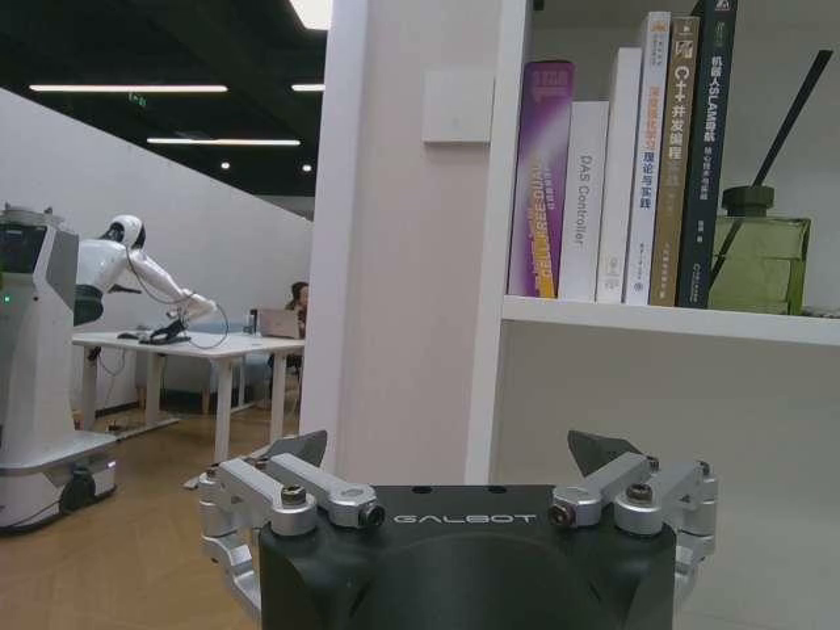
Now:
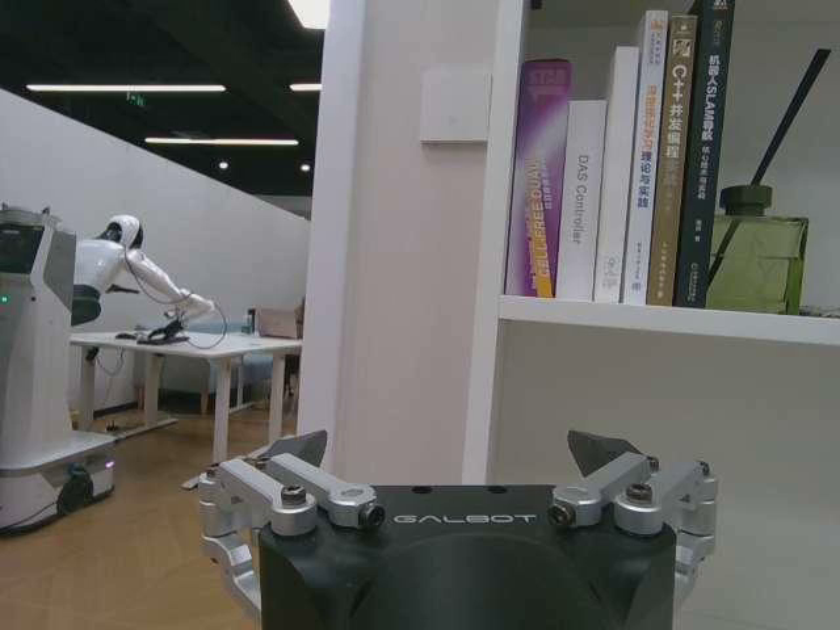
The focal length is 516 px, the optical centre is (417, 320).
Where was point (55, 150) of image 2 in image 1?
[57, 150]
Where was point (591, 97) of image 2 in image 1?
[593, 98]
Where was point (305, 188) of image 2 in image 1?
[306, 188]
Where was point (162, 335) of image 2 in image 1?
[163, 335]
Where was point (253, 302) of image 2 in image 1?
[255, 302]
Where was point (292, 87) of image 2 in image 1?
[293, 87]
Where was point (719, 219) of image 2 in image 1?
[721, 220]
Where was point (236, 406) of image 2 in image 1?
[238, 406]
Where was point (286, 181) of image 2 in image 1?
[287, 181]
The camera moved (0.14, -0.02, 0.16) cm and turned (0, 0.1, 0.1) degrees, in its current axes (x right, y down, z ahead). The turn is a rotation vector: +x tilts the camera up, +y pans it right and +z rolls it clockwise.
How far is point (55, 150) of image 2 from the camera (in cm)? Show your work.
In image 1: (57, 150)
Lens distortion: small
Corrected for the turn = (57, 150) rotated by (0, -0.1, -0.1) degrees = (55, 150)
Parallax in x = 55 - 55 = 0 px, too small to triangulate
Depth by eye ≈ 345.3 cm
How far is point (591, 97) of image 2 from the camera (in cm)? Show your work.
In image 1: (593, 98)
Lens distortion: small
Corrected for the turn = (593, 98) rotated by (0, -0.1, -0.1) degrees = (592, 98)
Parallax in x = 592 - 591 = 1 px, too small to triangulate
Depth by eye ≈ 59.4 cm
